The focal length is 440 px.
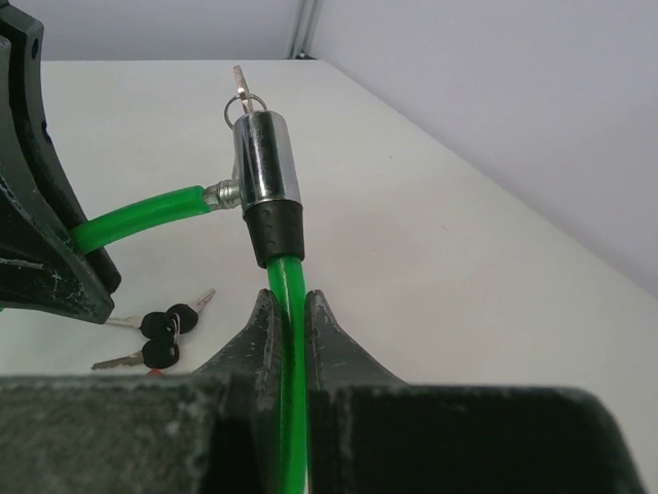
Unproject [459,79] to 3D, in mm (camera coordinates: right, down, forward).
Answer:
(190, -246, 665)

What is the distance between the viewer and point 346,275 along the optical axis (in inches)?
16.02

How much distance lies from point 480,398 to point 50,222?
175 millimetres

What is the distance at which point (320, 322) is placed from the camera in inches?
4.36

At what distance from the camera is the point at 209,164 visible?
47.4 centimetres

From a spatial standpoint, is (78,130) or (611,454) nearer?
(611,454)

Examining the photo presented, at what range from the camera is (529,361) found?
1.301 feet

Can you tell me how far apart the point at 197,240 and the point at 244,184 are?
24.7cm

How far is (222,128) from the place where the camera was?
0.541 metres

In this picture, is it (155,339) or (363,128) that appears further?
(363,128)

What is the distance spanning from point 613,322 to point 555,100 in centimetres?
28.3

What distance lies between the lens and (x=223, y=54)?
0.783 metres

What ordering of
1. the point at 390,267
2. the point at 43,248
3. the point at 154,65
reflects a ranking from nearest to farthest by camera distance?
the point at 43,248 < the point at 390,267 < the point at 154,65

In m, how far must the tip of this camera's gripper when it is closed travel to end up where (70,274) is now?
0.095

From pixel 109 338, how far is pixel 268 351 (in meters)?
0.240

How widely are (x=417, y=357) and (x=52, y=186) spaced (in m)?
0.285

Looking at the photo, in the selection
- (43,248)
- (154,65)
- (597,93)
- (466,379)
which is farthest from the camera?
(154,65)

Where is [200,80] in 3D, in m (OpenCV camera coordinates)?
(-0.185, -0.239, 0.623)

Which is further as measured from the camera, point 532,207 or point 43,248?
point 532,207

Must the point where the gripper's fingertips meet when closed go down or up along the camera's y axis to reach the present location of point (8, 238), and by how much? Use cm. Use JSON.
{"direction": "up", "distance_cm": 2.1}

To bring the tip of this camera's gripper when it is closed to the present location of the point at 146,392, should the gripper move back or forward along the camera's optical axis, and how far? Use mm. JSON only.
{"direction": "back", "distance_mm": 115}

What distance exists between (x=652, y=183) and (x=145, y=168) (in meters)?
0.562

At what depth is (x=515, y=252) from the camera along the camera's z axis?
523 millimetres

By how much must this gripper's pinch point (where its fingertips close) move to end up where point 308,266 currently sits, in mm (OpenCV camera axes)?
(-7, -1, 252)

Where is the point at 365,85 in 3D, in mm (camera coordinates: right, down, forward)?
(63, -286, 793)

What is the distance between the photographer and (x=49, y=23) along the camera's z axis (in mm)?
577

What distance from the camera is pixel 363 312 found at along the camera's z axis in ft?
1.242
